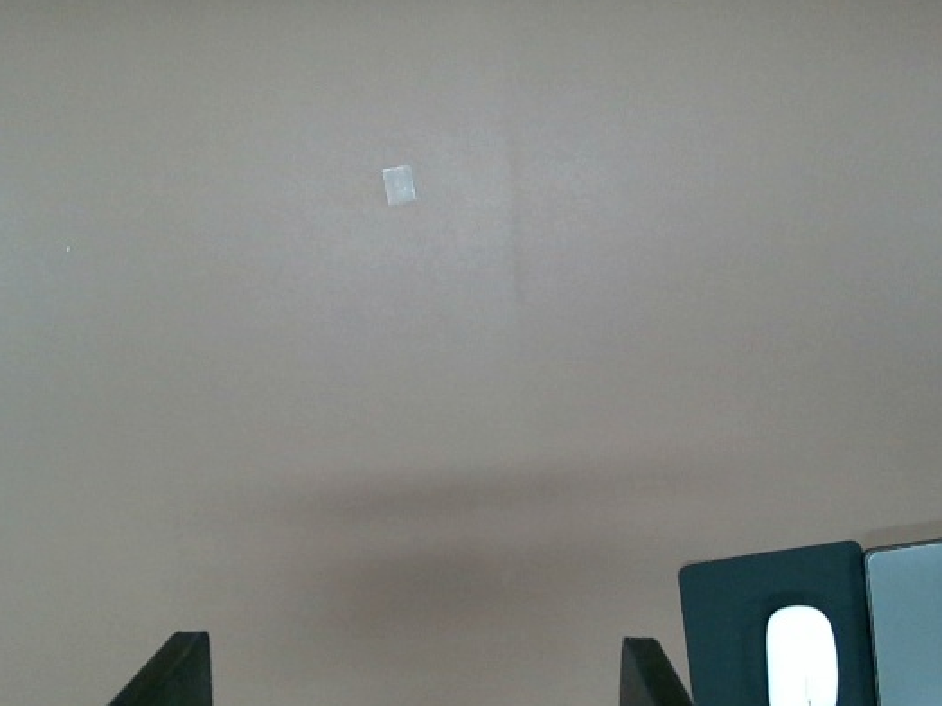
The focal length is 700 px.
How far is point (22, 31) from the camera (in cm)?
57.1
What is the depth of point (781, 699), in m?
0.61
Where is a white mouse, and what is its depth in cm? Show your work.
Location: (799, 640)
Endpoints: (768, 666), (836, 666)
Size in the image = 836 - 768 = 68 px
True size ~ 6.0 cm
Distance from the camera = focal length * true size / size in the image = 700 * 6.0 / 68 = 61.8 cm
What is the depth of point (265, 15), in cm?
56.7
